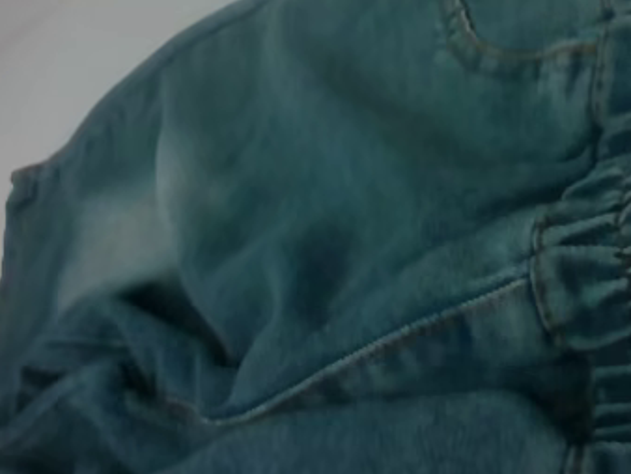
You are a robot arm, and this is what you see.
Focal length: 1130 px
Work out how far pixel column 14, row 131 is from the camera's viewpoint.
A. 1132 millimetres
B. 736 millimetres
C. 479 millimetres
B.
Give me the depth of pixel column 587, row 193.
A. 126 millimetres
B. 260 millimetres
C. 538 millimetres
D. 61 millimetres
B.
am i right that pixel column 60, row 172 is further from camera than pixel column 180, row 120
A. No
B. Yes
B.
